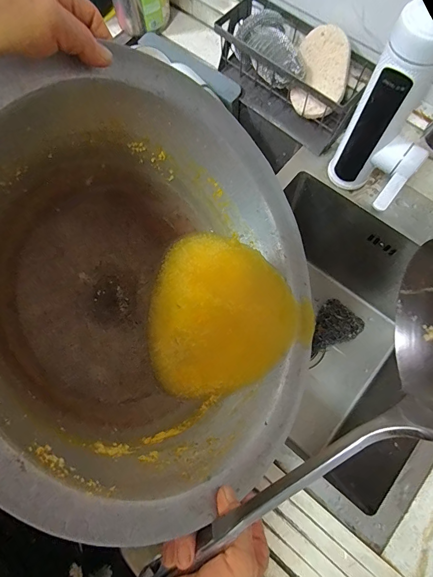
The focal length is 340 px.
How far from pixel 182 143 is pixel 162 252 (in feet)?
0.446

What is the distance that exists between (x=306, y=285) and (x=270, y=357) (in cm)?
10.9

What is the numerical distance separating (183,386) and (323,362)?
14.02 inches

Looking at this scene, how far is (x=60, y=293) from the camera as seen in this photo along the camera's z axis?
345 millimetres

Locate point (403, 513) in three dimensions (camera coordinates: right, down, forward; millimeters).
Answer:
(210, 253, 377)

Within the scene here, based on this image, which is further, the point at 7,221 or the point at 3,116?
the point at 7,221

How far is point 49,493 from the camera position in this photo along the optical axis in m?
0.195

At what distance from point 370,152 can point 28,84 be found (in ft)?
1.250

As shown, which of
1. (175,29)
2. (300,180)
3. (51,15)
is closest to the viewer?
(51,15)

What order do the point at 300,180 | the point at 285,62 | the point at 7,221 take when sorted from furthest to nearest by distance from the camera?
1. the point at 300,180
2. the point at 285,62
3. the point at 7,221

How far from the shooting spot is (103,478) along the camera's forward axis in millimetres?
239

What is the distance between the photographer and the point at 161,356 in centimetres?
40.2

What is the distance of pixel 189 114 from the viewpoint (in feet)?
1.136

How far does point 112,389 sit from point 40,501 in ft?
0.539

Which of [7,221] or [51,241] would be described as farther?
[51,241]

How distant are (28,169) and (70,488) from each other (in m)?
0.247

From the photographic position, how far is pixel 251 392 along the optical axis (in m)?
0.383

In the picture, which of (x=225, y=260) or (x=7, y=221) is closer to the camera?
(x=7, y=221)

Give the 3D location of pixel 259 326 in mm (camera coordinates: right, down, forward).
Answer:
(53, 47, 412)

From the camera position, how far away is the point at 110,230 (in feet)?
1.290

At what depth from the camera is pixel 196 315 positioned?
0.418 metres

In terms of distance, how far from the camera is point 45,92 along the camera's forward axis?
241mm

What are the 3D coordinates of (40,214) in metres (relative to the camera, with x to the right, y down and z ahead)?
(-0.165, -0.069, 0.316)
